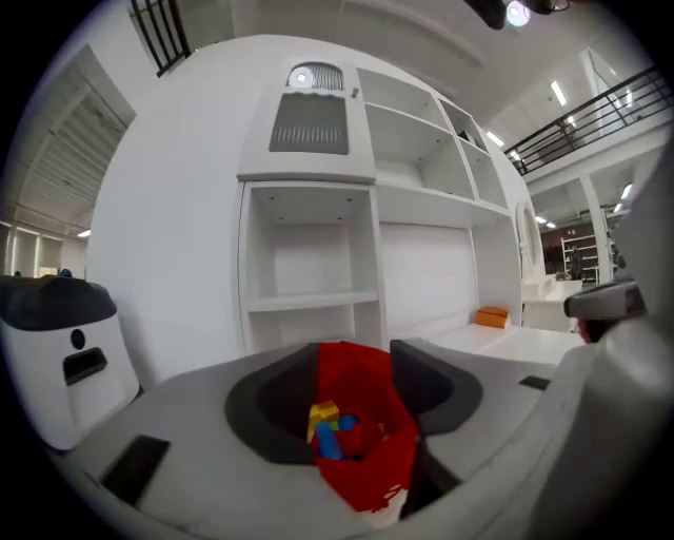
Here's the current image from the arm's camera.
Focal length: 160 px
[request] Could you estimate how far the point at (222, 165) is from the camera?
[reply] roughly 44.9 cm
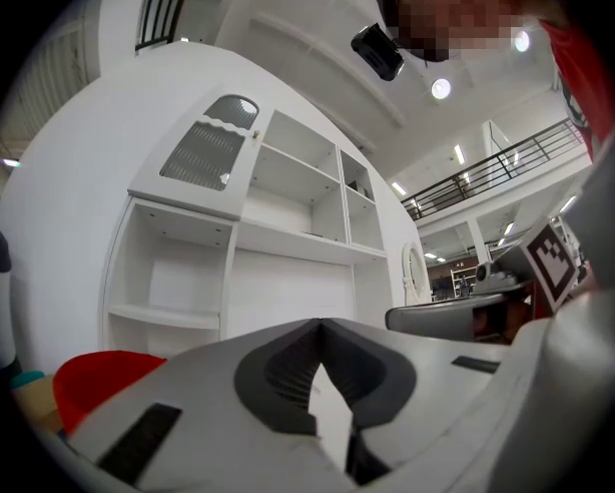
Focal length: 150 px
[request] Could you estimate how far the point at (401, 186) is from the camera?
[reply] roughly 416.1 cm
